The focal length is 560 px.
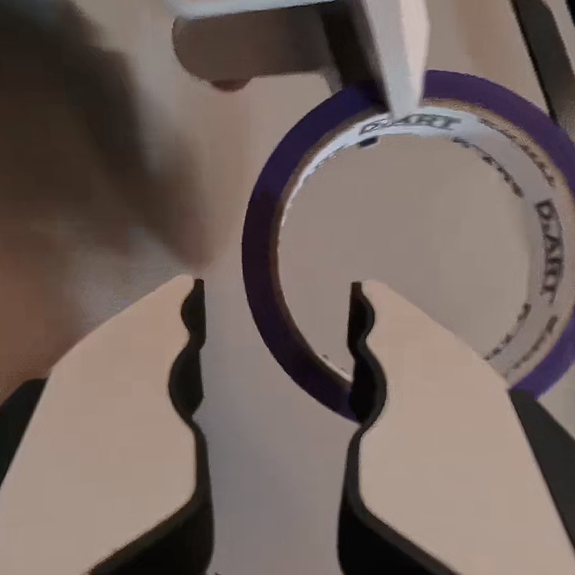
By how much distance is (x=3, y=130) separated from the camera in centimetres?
17.7

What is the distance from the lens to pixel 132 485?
7.4 centimetres

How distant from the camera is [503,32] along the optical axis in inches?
20.14

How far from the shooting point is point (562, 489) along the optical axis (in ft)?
0.249

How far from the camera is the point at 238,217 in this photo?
0.229m

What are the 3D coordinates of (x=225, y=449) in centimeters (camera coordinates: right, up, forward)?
(-2.2, -5.7, 19.0)

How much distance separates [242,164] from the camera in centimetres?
24.2

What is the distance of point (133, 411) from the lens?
0.284ft

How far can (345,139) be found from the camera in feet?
0.508

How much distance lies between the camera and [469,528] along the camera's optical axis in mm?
70
